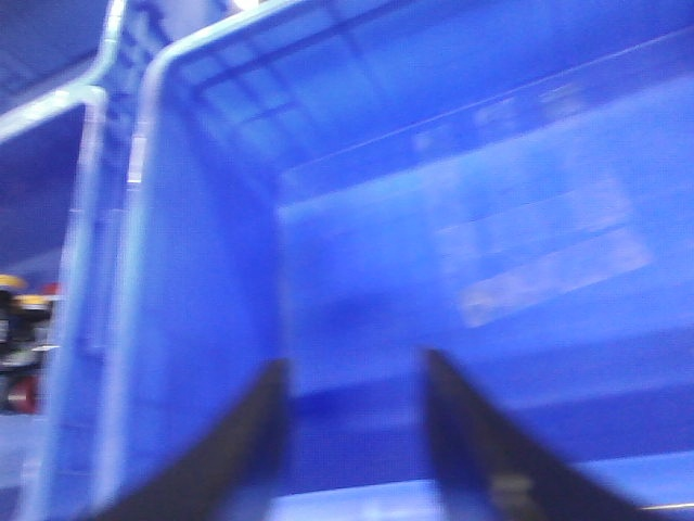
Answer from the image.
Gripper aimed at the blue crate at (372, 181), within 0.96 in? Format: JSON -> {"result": false}
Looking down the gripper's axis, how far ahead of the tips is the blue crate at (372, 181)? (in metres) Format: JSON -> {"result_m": 0.36}
